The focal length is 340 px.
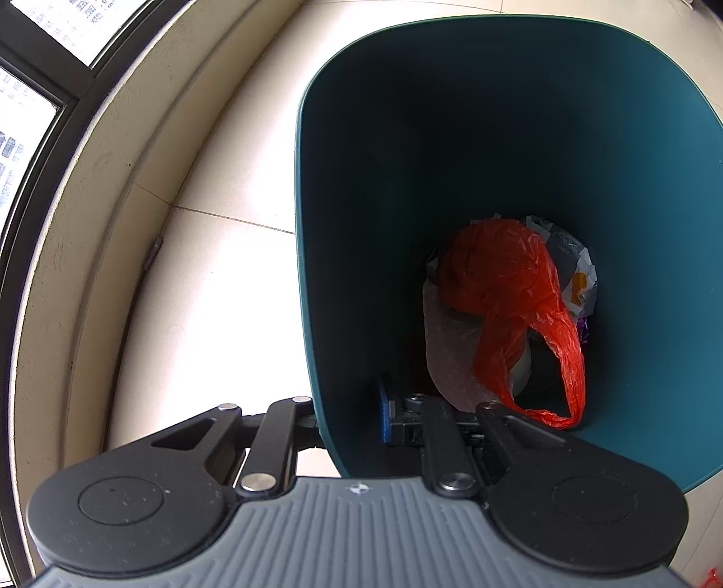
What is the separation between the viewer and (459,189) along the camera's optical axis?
0.282m

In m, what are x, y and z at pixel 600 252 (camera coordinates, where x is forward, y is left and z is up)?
(0.259, -0.224, 0.051)

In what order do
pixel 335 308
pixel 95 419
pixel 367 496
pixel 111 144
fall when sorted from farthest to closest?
1. pixel 95 419
2. pixel 111 144
3. pixel 335 308
4. pixel 367 496

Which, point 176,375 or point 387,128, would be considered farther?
point 176,375

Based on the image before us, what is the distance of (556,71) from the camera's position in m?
0.154

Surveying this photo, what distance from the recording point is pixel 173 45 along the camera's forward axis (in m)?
0.414

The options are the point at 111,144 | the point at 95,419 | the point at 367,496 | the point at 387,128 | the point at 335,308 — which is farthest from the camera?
the point at 95,419

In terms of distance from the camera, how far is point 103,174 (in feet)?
1.364

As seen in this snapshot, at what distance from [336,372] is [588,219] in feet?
0.912

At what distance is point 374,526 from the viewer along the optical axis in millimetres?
52

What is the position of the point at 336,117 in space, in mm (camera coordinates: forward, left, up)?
(154, 15, 97)

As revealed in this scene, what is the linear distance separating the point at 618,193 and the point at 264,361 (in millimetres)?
448

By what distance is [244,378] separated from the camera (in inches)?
17.37

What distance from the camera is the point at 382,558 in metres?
0.044

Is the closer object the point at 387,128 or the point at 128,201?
the point at 387,128

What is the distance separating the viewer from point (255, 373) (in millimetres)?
439

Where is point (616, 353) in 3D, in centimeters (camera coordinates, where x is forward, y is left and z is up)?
(24.3, -23.1, -4.4)

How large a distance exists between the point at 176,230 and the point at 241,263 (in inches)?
6.93

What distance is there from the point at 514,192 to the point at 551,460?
0.280 m

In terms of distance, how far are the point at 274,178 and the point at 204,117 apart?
26.8cm

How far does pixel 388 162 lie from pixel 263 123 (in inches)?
17.47

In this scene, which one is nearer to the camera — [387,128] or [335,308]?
[335,308]

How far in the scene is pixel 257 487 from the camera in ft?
0.196
